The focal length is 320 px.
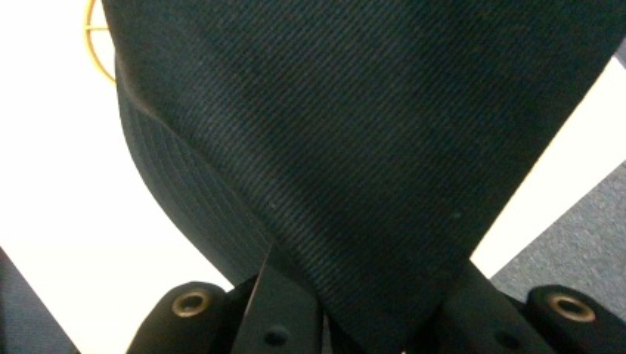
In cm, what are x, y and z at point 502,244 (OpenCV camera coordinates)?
(19.2, 6.8, 32.2)

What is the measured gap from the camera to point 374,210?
66 mm

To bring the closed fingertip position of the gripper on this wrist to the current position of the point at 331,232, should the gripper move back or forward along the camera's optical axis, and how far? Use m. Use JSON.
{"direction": "back", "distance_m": 0.044}

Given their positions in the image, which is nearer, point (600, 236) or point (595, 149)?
point (595, 149)

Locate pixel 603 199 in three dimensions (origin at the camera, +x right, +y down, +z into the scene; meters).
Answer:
(0.960, 0.077, 1.052)

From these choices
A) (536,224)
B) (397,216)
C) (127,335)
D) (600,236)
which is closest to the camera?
(397,216)

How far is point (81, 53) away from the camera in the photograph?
323 millimetres

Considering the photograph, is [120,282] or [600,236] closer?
[120,282]

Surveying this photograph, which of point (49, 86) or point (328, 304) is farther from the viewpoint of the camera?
point (49, 86)

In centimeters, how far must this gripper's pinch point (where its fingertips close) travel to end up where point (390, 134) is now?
5.1

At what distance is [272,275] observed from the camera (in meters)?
0.072

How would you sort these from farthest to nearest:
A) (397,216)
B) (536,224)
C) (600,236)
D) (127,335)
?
(600,236)
(536,224)
(127,335)
(397,216)

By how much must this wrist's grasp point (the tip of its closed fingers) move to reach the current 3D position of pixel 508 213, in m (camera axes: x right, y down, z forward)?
(0.190, 0.031, 0.212)

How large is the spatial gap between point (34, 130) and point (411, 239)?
390 millimetres

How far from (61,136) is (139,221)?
11.6cm

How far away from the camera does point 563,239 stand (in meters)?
1.046

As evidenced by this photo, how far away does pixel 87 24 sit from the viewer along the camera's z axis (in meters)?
0.325

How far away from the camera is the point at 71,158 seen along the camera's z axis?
31.3cm

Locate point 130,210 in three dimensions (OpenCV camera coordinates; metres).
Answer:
(-0.177, 0.033, 0.311)

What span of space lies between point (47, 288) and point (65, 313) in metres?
0.029

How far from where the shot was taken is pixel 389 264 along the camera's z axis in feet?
0.219

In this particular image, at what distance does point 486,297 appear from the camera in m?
0.064

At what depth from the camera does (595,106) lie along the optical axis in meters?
0.334

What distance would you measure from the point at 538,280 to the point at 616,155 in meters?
0.904

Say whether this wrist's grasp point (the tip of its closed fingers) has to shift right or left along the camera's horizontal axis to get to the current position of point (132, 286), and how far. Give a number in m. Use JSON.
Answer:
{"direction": "left", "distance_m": 0.181}

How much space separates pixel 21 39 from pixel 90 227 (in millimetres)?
204
